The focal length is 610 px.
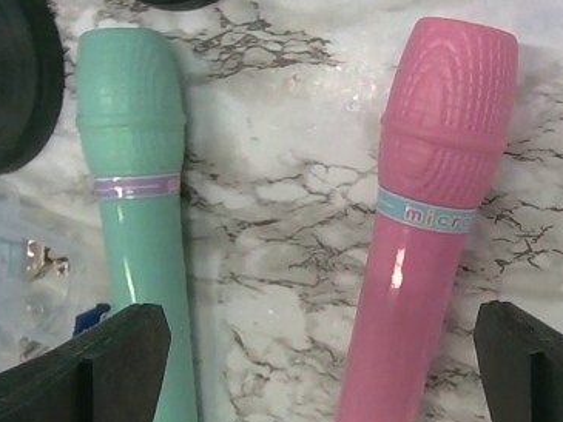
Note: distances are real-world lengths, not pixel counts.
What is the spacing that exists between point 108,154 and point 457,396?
177 mm

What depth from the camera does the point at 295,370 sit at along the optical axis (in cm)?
27.9

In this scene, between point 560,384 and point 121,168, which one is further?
point 121,168

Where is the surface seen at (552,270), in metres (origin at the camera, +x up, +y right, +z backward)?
(-0.023, 0.105, -0.224)

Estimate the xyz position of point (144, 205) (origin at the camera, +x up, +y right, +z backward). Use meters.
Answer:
(0.002, -0.057, -0.261)

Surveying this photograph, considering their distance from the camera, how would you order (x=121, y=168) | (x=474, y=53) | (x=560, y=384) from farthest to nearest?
(x=121, y=168)
(x=474, y=53)
(x=560, y=384)

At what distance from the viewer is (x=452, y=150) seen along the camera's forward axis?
0.195m

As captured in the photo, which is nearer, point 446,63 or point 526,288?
point 446,63

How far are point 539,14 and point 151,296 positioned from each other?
7.70 inches

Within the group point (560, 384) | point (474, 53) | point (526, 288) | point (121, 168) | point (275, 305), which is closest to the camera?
point (560, 384)

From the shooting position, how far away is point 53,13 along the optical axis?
317 millimetres

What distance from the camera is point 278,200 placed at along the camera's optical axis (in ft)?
0.896

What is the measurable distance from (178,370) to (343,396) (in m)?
0.083

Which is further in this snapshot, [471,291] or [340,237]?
[340,237]

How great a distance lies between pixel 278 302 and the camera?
0.279 meters

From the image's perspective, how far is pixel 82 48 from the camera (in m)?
0.264

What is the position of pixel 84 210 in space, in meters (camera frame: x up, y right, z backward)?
(0.000, -0.101, -0.324)

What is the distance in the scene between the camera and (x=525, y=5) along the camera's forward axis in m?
0.219

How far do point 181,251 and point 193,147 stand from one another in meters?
0.050

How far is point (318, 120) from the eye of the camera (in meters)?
0.261

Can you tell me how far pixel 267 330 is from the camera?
0.283 metres

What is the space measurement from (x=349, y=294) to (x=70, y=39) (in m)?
0.188

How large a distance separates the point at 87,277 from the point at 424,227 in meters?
0.194
